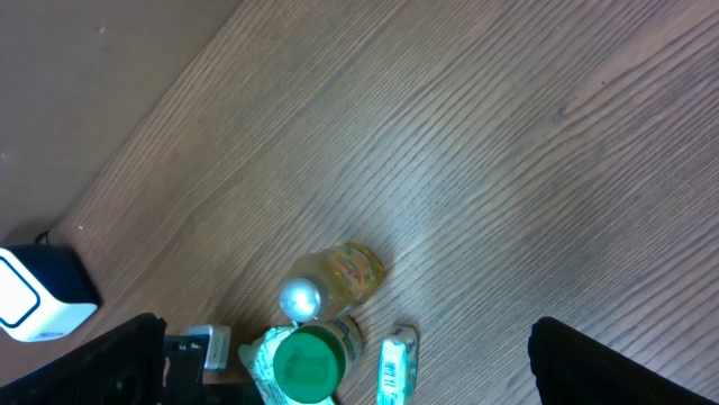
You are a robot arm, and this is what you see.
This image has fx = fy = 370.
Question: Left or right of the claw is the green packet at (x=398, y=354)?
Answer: Right.

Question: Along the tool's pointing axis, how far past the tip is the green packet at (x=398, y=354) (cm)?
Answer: 18 centimetres.

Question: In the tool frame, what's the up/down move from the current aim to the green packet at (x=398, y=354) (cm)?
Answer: Down: 20 centimetres.

